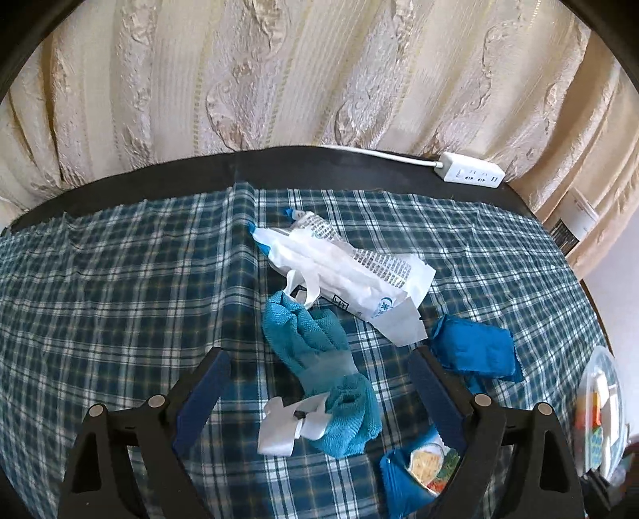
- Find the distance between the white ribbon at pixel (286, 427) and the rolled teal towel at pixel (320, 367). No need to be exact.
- 4 centimetres
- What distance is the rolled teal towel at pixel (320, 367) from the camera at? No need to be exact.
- 12 centimetres
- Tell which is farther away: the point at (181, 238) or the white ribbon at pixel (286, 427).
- the point at (181, 238)
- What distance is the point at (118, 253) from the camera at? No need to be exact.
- 18 centimetres
